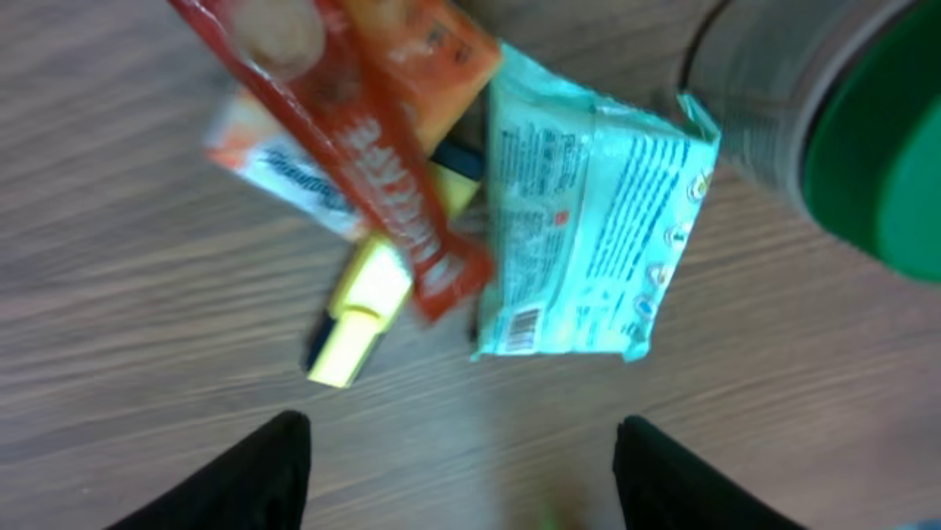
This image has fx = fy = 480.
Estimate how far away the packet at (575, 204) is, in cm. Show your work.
Physical size: about 6.9 cm
Edge pixels: (488, 200), (698, 210)
Size in the image = sqrt((698 - 488)^2 + (210 - 200)^2) = 210 px
Depth = focal length * physical size / size in the image = 480 * 6.9 / 210 = 15.8 cm
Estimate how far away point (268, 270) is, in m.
0.18
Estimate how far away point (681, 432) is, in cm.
28.3
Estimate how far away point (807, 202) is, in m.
0.12
